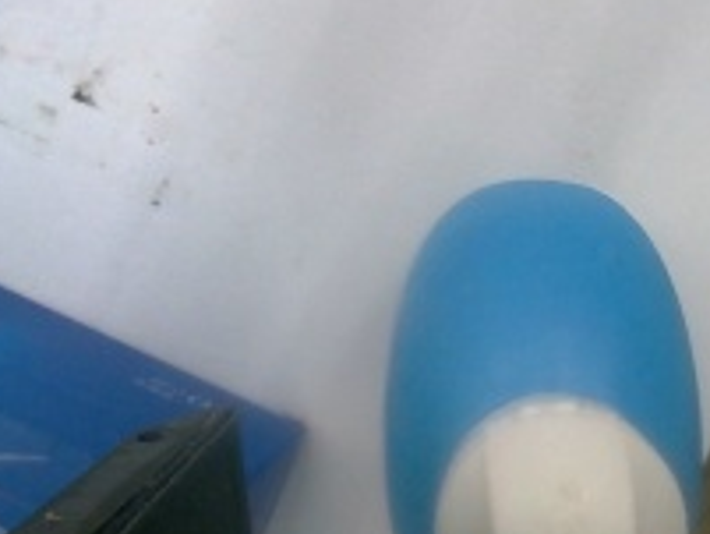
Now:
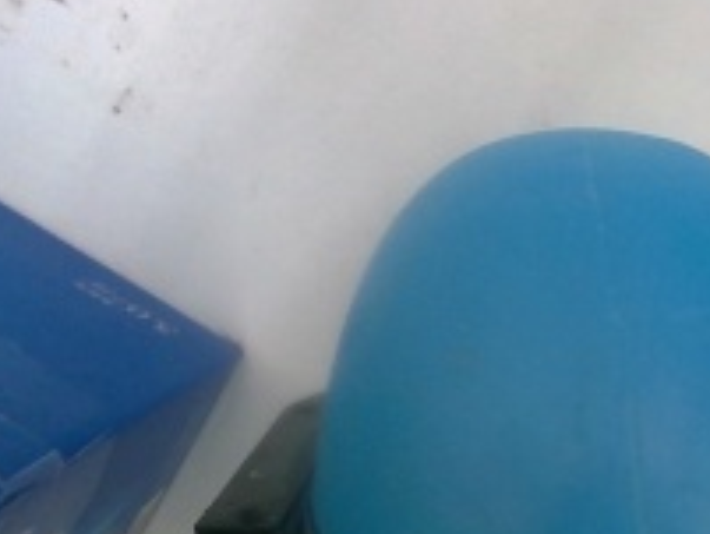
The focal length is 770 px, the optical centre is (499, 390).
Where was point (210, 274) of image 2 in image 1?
[265, 353]
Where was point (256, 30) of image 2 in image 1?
[284, 104]
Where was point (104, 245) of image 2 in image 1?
[156, 339]
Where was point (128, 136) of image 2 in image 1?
[170, 226]
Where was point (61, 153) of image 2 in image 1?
[106, 253]
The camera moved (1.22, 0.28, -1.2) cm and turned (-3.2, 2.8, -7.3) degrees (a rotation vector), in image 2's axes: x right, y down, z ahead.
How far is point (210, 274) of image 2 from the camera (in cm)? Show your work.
In image 1: (265, 353)
Lens distortion: small
With the camera's turn undone = (265, 353) rotated by (3.2, -2.8, 7.3) degrees = (232, 276)
Disparity in x = 232 - 210 = 22 px
Pixels from centre = 232 - 499 = -267 px
Depth = (focal length · move right - pixels from centre · move ahead) / disparity = (770 · 1.22 - (-267) · (-1.2)) / 22 = (939.4 - 320.4) / 22 = 619 / 22 = 28.1 cm
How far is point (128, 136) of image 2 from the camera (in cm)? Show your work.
In image 1: (170, 226)
Lens distortion: small
With the camera's turn undone = (170, 226) rotated by (3.2, -2.8, 7.3) degrees = (147, 132)
Disparity in x = 147 - 128 = 19 px
Pixels from centre = 147 - 499 = -352 px
Depth = (focal length · move right - pixels from centre · move ahead) / disparity = (770 · 1.22 - (-352) · (-1.2)) / 19 = (939.4 - 422.4) / 19 = 517 / 19 = 27.2 cm
